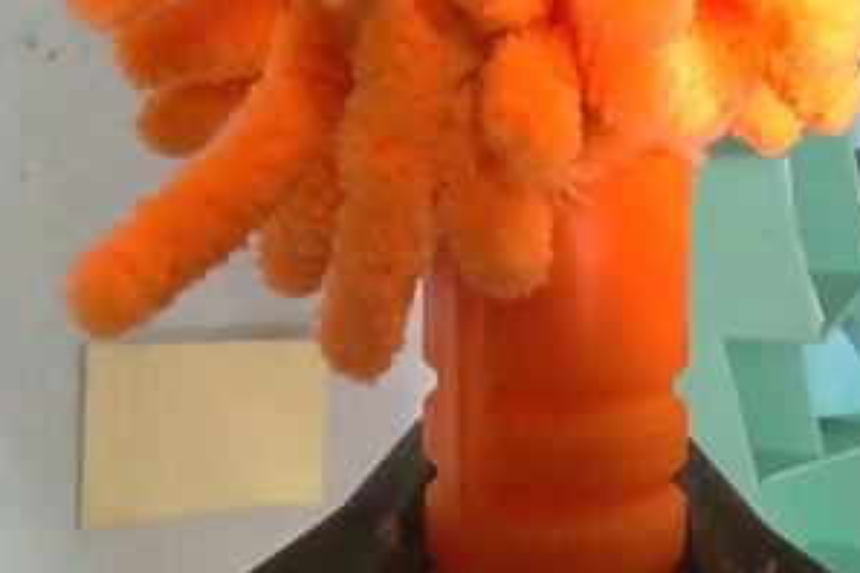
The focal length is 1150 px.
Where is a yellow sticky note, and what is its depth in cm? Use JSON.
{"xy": [192, 426], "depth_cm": 33.3}
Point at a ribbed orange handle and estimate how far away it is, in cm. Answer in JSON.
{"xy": [554, 426], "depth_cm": 10.0}
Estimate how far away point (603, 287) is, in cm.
9.9
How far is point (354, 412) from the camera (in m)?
0.387
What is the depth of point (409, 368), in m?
0.408
